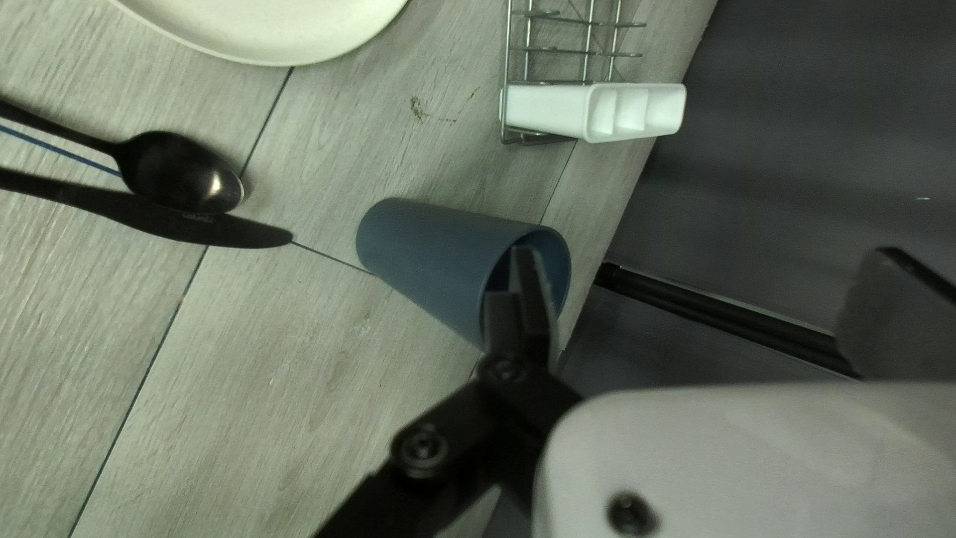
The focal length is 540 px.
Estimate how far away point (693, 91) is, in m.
0.73
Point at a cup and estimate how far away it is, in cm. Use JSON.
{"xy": [441, 251], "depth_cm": 32.4}
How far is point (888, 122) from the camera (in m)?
0.59
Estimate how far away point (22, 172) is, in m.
0.26
